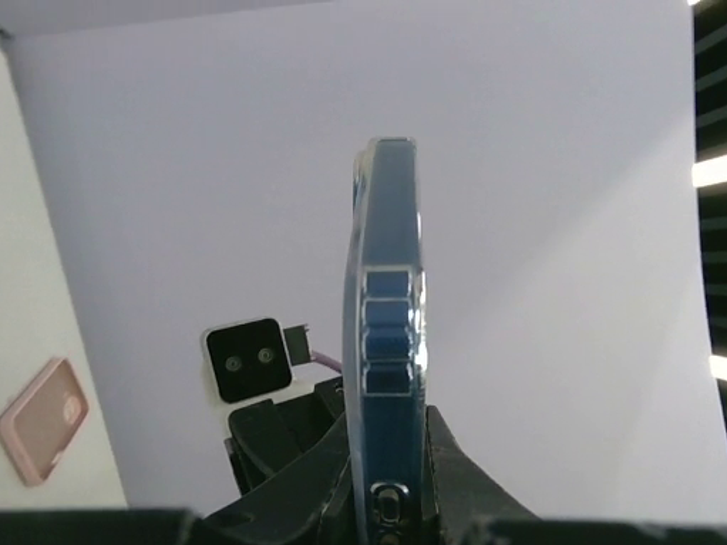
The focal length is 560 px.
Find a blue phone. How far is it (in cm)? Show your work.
Position in the image: (384, 352)
Edges: (346, 410), (424, 410)
Apparent size = 424 − 346 = 78 px
Physical size ≈ 1.2 cm
Depth = focal length × physical size ÷ apparent size = 560 × 1.2 ÷ 78 = 8.6 cm
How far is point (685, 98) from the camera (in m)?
0.853
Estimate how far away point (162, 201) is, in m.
0.730
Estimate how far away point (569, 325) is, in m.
0.872
